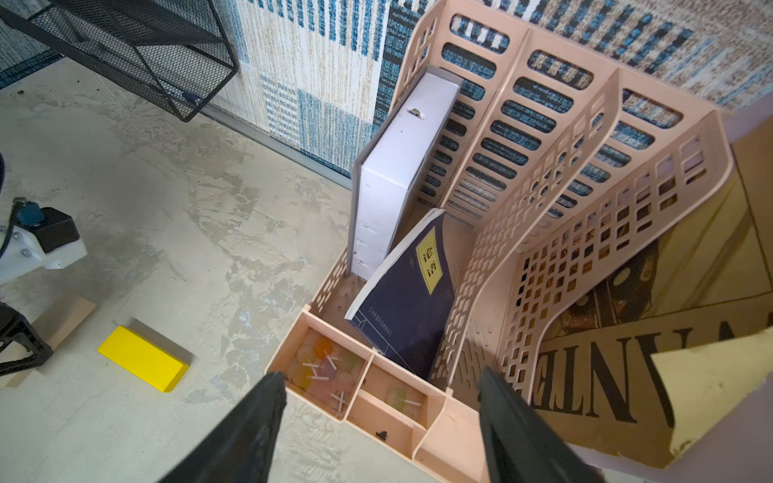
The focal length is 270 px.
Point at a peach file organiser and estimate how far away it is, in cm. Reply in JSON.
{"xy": [578, 155], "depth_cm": 23.5}
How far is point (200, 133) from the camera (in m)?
0.480
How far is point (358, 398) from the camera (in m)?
0.318
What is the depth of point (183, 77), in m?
0.475
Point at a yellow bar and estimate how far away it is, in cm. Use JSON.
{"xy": [125, 347], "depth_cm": 30.7}
